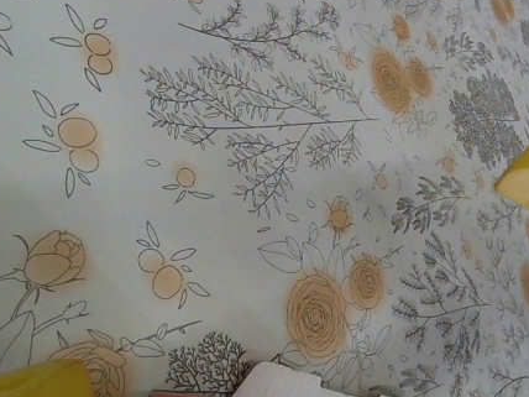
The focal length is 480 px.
| the sheet located at x=221, y=129 side relative to gripper (left/right) | Left. |
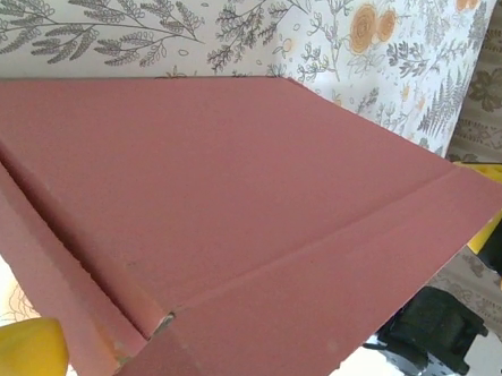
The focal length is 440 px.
| the paper box located at x=218, y=233 side relative to gripper (left/right) | Left. |
